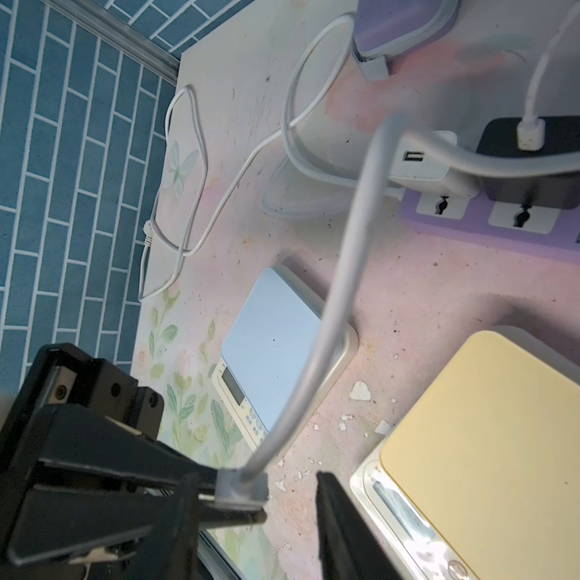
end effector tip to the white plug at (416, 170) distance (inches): 7.5
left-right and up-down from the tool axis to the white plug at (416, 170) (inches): 4.0 to the right / 2.6 up
